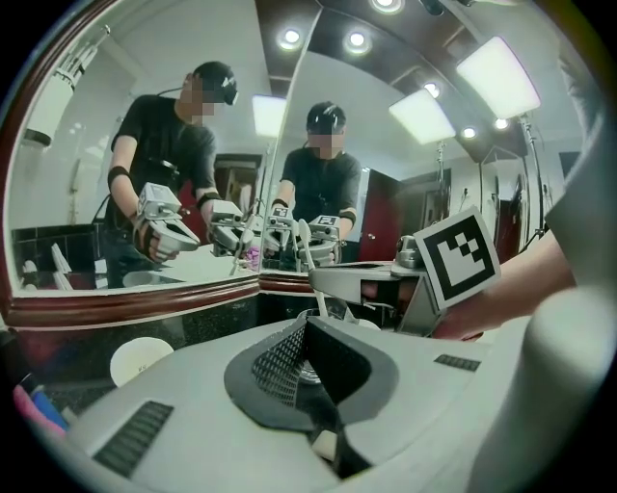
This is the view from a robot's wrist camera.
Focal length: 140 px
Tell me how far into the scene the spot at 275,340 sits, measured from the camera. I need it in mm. 71mm
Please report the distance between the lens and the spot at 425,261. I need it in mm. 91mm
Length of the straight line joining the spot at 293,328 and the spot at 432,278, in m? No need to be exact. 0.11m
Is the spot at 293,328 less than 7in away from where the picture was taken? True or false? true
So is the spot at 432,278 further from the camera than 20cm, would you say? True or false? false
